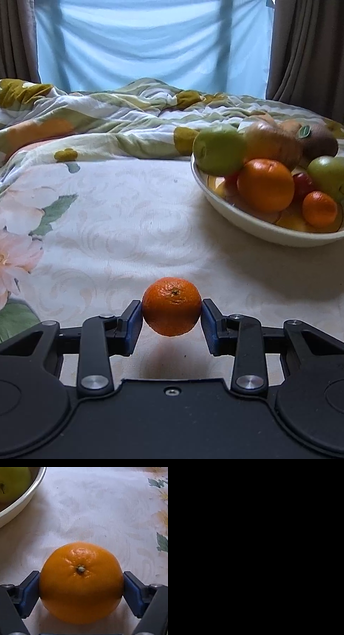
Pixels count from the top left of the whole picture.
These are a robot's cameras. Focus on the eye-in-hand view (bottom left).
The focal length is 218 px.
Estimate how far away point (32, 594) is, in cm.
10.8
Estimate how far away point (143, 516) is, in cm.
21.9
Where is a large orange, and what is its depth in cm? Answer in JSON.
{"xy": [82, 581], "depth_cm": 11.1}
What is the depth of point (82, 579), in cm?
11.1
